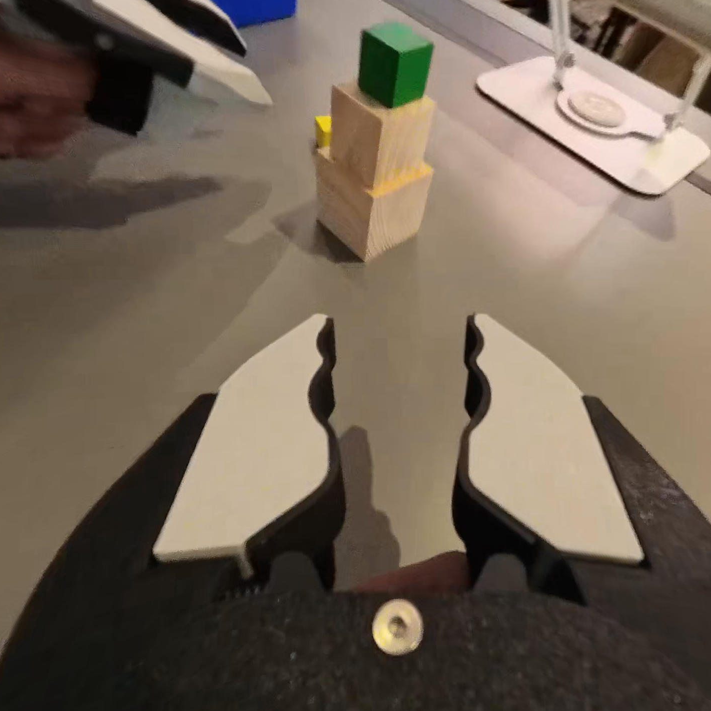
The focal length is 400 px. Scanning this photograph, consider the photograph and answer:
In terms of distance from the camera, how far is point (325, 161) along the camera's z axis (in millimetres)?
238

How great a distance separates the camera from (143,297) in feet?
0.77

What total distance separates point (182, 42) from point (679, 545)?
0.27 m

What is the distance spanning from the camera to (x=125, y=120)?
0.22 m

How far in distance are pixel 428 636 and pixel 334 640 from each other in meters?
0.01

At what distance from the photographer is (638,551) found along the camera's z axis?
5.7 cm

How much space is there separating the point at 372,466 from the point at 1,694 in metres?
0.15

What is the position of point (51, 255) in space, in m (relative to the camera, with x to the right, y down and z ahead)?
(-0.166, -0.056, 0.246)

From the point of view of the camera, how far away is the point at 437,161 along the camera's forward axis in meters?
0.33

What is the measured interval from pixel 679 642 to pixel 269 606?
52 mm

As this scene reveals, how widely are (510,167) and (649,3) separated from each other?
133 millimetres

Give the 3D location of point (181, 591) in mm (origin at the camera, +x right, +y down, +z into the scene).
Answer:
(-23, 33, 60)

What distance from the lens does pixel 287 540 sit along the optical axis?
0.224 ft

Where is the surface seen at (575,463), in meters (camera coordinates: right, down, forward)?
(0.042, 0.020, 0.072)

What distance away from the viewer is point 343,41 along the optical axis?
1.411 feet

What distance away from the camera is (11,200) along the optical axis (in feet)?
0.87

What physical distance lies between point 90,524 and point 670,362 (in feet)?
0.98

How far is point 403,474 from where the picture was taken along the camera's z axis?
0.19m
